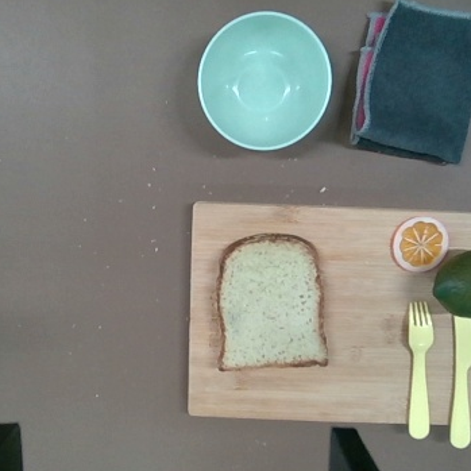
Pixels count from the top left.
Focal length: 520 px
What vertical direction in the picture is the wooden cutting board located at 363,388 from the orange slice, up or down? down
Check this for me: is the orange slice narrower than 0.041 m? nope
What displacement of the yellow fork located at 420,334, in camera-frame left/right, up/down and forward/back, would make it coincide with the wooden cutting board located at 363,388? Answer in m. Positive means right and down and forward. (-0.052, 0.063, 0.026)
